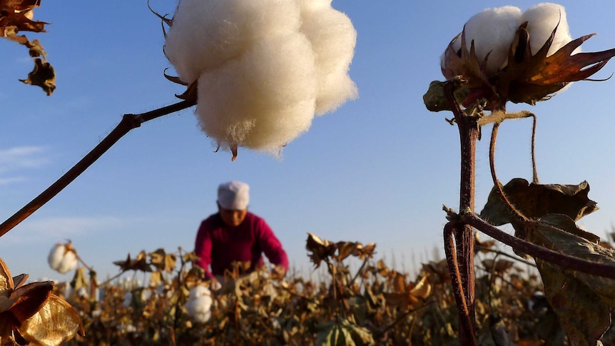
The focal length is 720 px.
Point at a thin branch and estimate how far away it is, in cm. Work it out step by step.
Position in the image: (458, 280)
Edge pixels: (448, 222), (469, 337)
Size in pixels = √((469 - 448)² + (337 - 222)²) = 117 px
Real size ≈ 5.5 cm
Distance = focal length × real size / size in pixels = 720 × 5.5 / 117 = 33.8 cm
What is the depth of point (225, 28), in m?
0.361
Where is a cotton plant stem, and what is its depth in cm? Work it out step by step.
Position in the image: (465, 230)
Edge pixels: (452, 84), (467, 343)
Size in pixels = √((467 - 452)² + (343 - 84)²) = 259 px
Real size ≈ 12.8 cm
Distance = focal length × real size / size in pixels = 720 × 12.8 / 259 = 35.6 cm
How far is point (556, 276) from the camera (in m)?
0.327
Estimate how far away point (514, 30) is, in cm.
40.1
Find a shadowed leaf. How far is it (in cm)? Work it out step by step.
Position in the image: (539, 202)
Edge pixels: (484, 206), (593, 200)
Size in pixels = √((593 - 484)² + (206 - 200)²) = 109 px
Real size ≈ 6.1 cm
Distance = focal length × real size / size in pixels = 720 × 6.1 / 109 = 40.3 cm
